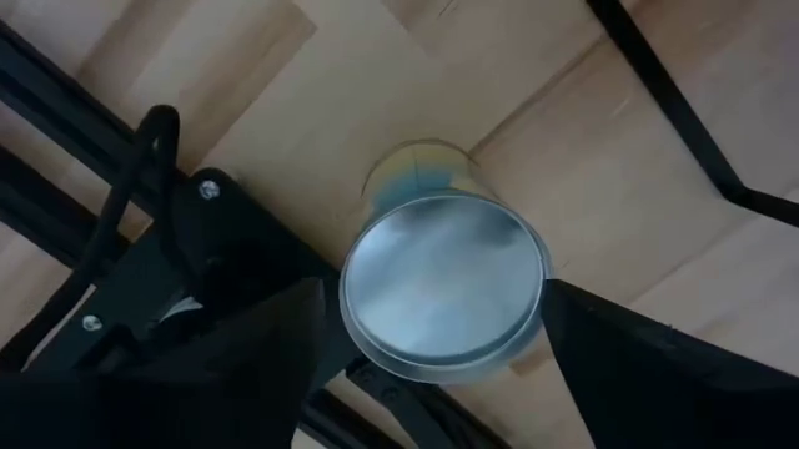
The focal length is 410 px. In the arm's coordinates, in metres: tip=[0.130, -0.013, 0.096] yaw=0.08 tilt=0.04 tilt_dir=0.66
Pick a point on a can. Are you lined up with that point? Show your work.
Can: pixel (445, 273)
Where the gripper would land: (431, 263)
Offset right in the image ≈ 0.005 m
Offset up in the image ≈ -0.004 m
Image right, in the arm's axes = (cos(yaw), sin(yaw)) = (cos(0.08), sin(0.08)) = (0.997, 0.080)
Image up, in the arm's axes = (-sin(yaw), cos(yaw)) = (-0.080, 0.997)
Move = offset right × image right + offset up × image up = 0.005 × (0.997, 0.080) + (-0.004) × (-0.080, 0.997) = (0.005, -0.004) m
New position = tip + move = (0.130, -0.013) + (0.005, -0.004) = (0.135, -0.017) m
Length of the move = √(0.005² + (-0.004)²) = 0.006 m
Lined up (within 0.02 m)? 0.006 < 0.02, so yes
